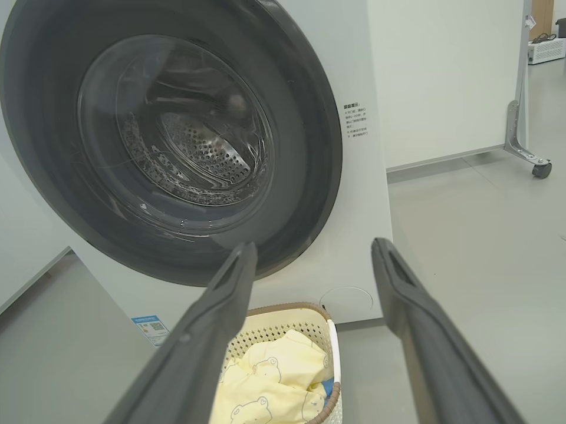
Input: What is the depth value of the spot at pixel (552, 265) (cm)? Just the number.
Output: 60
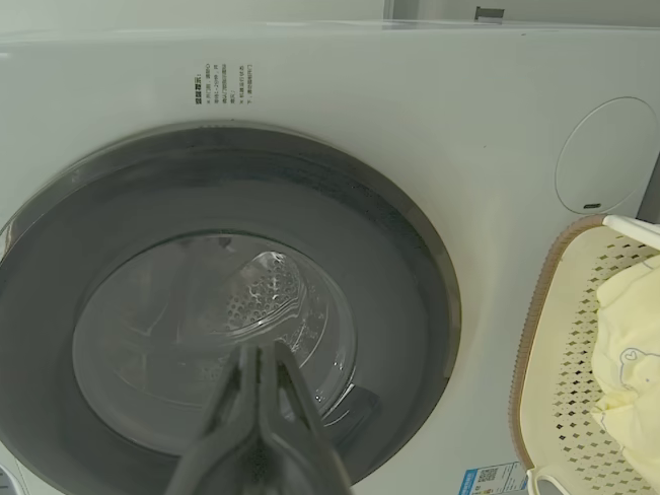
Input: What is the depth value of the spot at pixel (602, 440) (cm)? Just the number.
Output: 56
